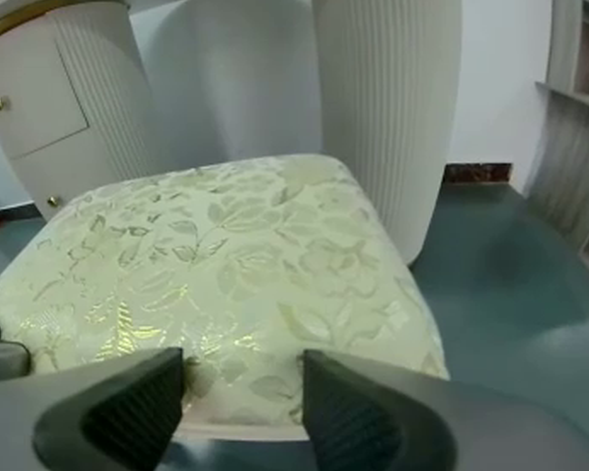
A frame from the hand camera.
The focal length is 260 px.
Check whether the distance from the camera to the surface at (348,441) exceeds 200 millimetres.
No.
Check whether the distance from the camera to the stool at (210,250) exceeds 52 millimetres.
Yes.
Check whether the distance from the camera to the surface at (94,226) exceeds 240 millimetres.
No.
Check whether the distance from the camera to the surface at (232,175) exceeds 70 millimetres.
Yes.
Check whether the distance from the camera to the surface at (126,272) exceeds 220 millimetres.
No.
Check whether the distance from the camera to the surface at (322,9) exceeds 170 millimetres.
Yes.
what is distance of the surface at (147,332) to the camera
100 millimetres.
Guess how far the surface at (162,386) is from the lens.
76 millimetres.
